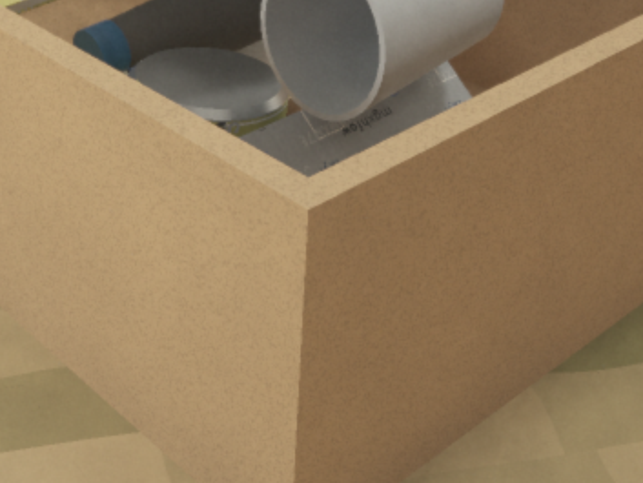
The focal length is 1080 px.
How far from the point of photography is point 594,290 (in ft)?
1.752

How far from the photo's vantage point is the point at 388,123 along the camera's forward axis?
52.7 cm

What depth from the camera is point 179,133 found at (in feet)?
1.221

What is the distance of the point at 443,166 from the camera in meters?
0.383

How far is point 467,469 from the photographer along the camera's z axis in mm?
483

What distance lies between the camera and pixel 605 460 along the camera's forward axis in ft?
1.619
